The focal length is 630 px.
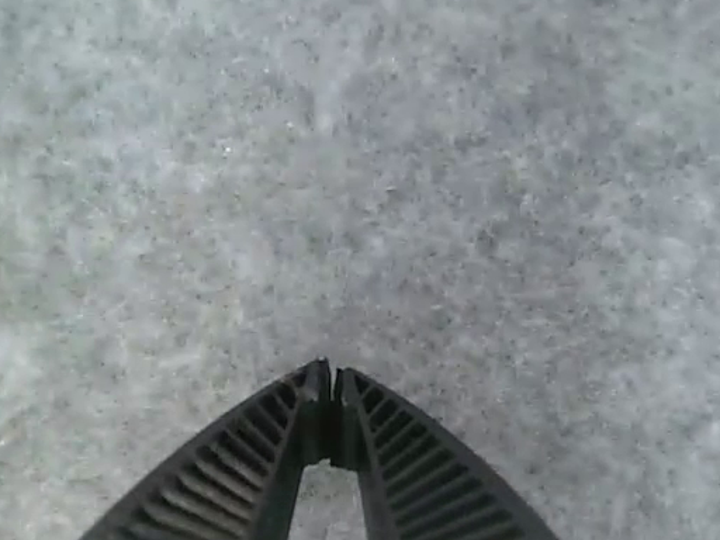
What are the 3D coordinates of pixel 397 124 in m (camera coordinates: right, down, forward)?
(0.008, -0.033, 0.143)

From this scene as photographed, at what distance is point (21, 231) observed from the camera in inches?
5.49

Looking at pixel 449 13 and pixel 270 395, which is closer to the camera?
pixel 270 395

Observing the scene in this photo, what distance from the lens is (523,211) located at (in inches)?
5.50

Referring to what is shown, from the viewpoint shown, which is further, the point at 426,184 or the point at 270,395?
the point at 426,184

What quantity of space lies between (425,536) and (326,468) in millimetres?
44

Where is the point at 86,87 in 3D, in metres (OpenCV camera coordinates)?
(-0.061, -0.040, 0.144)

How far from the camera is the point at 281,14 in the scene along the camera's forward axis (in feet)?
0.480

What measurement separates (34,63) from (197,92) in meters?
0.037

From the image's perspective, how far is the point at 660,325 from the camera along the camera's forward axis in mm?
137

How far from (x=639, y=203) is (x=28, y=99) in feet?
0.450

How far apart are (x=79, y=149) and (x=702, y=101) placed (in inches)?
5.51

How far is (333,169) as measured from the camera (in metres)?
0.141

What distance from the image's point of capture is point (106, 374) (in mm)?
135

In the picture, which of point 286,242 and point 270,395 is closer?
point 270,395

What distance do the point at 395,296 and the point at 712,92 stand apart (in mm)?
87

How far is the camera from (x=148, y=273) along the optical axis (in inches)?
5.44

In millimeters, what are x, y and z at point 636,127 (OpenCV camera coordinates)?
(62, -32, 143)

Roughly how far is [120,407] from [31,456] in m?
0.020

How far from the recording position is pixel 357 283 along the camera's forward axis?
13.8cm

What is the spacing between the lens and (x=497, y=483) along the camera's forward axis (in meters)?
0.095
